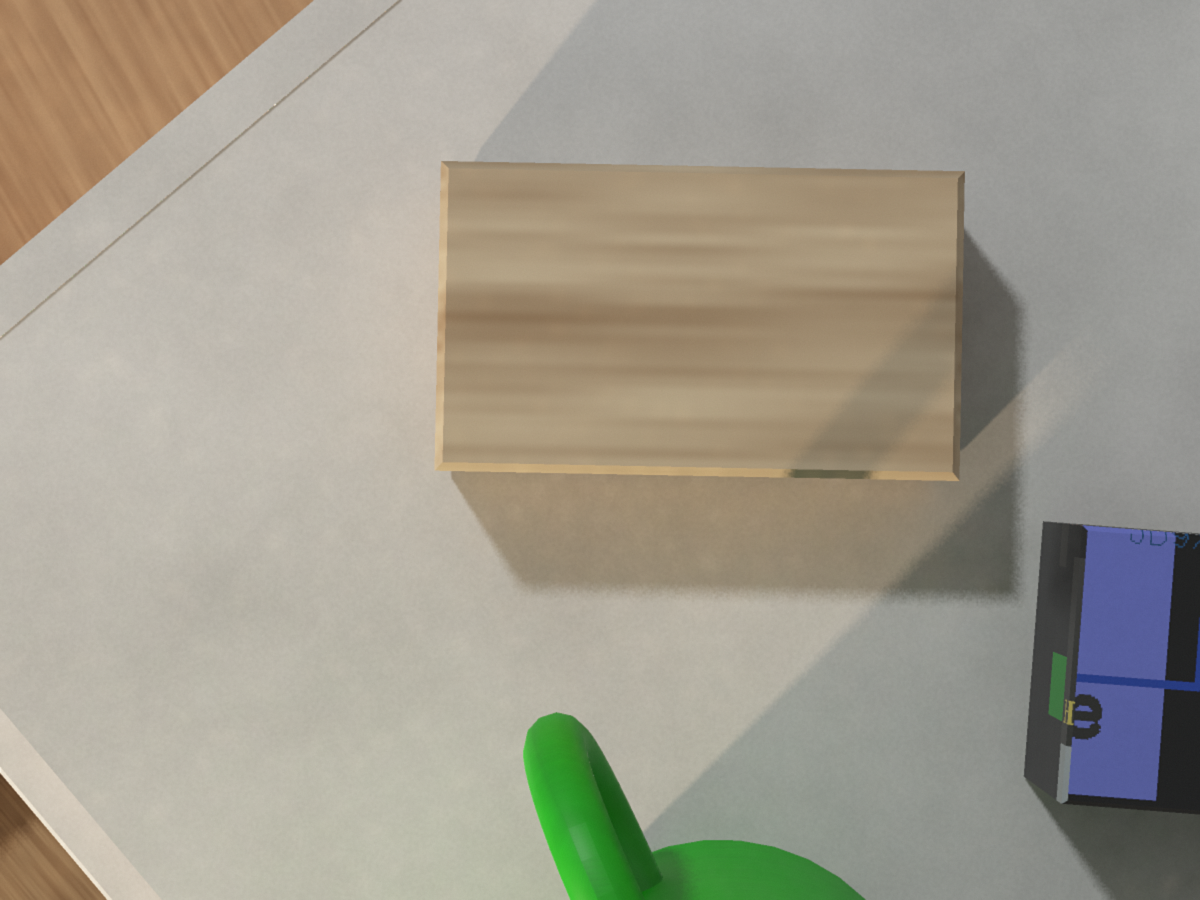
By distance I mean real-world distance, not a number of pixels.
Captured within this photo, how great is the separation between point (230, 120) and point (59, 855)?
0.34 metres

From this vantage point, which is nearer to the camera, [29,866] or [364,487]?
[364,487]

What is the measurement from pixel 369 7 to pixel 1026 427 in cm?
14.6

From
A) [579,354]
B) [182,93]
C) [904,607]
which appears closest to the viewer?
[579,354]

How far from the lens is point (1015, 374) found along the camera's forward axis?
14.81 inches

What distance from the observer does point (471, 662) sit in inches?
14.79

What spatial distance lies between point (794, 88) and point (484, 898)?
0.532 ft

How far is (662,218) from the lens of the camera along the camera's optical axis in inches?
13.67

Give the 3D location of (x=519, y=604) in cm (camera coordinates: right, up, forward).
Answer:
(-1.5, -2.9, 37.6)

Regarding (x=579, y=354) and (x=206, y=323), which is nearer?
(x=579, y=354)

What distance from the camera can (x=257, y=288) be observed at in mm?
376

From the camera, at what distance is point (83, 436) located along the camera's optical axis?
0.38 meters

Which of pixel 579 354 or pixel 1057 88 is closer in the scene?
pixel 579 354

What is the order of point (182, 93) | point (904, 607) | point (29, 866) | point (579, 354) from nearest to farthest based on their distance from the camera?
point (579, 354), point (904, 607), point (29, 866), point (182, 93)

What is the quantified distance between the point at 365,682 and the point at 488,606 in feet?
0.09

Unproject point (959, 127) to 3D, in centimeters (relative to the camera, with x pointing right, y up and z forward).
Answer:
(6.7, 6.0, 37.7)

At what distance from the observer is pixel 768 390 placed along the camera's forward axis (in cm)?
34.7

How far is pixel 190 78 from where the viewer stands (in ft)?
2.73

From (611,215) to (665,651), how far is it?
84mm

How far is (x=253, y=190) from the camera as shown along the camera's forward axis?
0.38 metres

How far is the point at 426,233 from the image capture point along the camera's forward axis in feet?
1.24

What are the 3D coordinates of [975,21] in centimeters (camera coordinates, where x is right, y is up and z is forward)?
(7.0, 8.0, 37.7)

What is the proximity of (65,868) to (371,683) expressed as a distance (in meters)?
0.30
